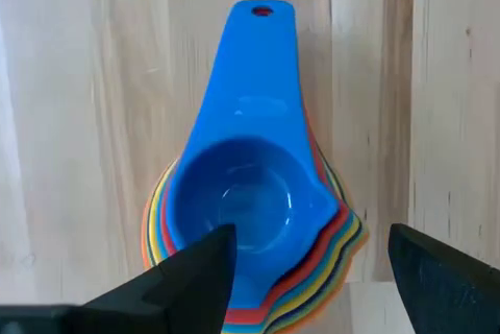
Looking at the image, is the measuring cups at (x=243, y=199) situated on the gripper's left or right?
left
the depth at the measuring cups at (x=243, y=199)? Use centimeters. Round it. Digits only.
12
